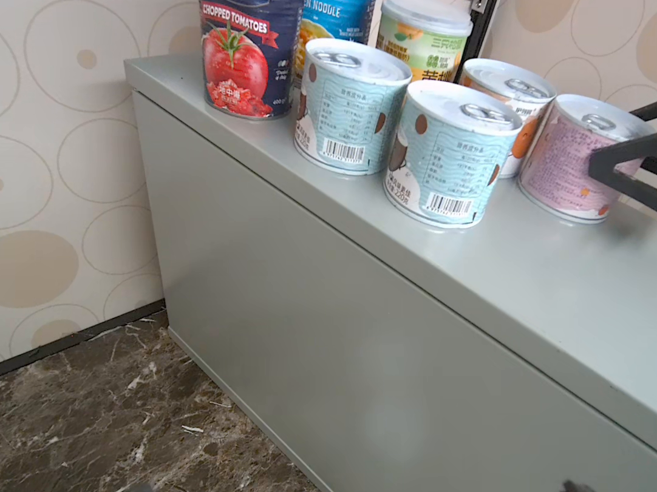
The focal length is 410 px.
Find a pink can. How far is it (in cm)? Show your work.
Position in the image: (564, 162)
Edge pixels: (552, 212), (609, 104)
Span in pixels = √((609 − 552)² + (212 − 104)²) = 122 px
Real span ≈ 8.8 cm
Distance from the camera = focal length × real span / span in pixels = 410 × 8.8 / 122 = 29.6 cm
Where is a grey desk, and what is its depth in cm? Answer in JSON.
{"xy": [602, 300], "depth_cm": 24.2}
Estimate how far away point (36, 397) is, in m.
0.488
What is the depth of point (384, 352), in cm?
29.6
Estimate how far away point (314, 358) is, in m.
0.360
